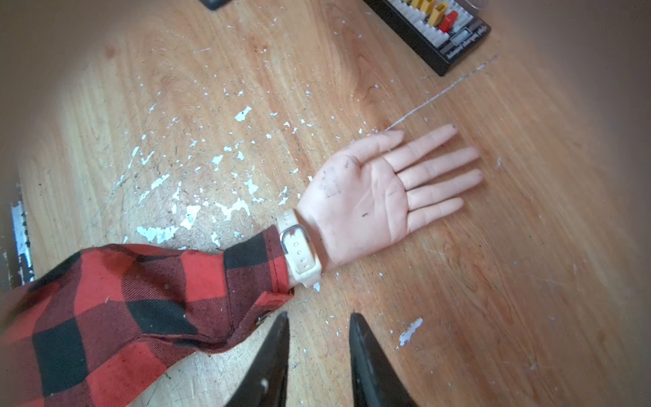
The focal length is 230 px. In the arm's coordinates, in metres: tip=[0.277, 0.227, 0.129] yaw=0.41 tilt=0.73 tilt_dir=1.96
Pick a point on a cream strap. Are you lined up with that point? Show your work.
Cream strap: at (303, 263)
Spot straight below the gripper: (317, 294)
Gap right in the image ≈ -0.010 m
Gap up in the image ≈ 0.025 m
Image right, in the arm's axes = (cos(yaw), sin(yaw)) = (cos(0.41), sin(0.41)) = (0.917, 0.399)
Image up, in the arm's axes = (-sin(yaw), cos(yaw)) = (-0.399, 0.917)
Move = gap right * image right + gap up * image up = -0.010 * (0.917, 0.399) + 0.025 * (-0.399, 0.917) = (-0.019, 0.019) m
New position = tip + move = (0.277, 0.227) + (-0.019, 0.019) = (0.258, 0.246) m
Length of the move = sqrt((-0.019)^2 + 0.019^2) = 0.027 m
Lined up (within 0.02 m)? 0.027 >= 0.02, so no
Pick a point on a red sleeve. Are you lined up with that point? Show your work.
Red sleeve: at (127, 307)
Spot straight below the gripper: (317, 294)
Gap right in the image ≈ -0.121 m
Gap up in the image ≈ -0.002 m
Image right, in the arm's axes = (cos(yaw), sin(yaw)) = (cos(0.41), sin(0.41)) = (0.917, 0.399)
Image up, in the arm's axes = (-sin(yaw), cos(yaw)) = (-0.399, 0.917)
Move = gap right * image right + gap up * image up = -0.121 * (0.917, 0.399) + (-0.002) * (-0.399, 0.917) = (-0.110, -0.050) m
New position = tip + move = (0.277, 0.227) + (-0.110, -0.050) = (0.167, 0.177) m
Length of the move = sqrt((-0.110)^2 + (-0.050)^2) = 0.121 m
Lined up (within 0.02 m)? 0.121 >= 0.02, so no
